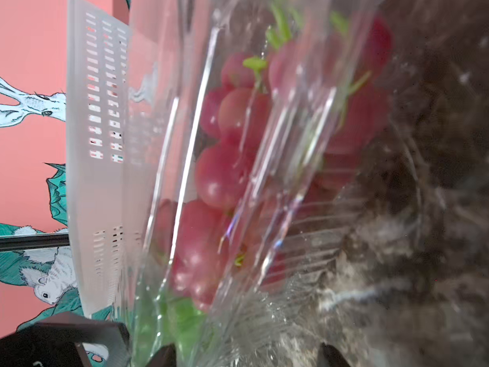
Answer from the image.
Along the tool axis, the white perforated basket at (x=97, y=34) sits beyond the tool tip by 9 in.
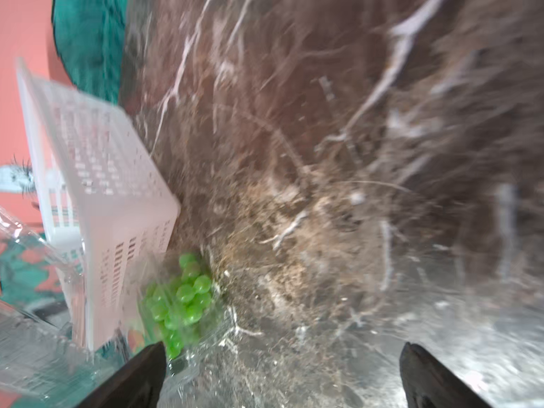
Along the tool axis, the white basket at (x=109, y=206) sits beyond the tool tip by 6 in.
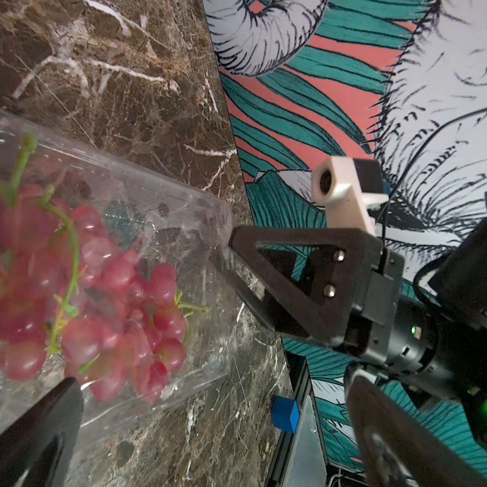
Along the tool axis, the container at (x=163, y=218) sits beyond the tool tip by 7 in.
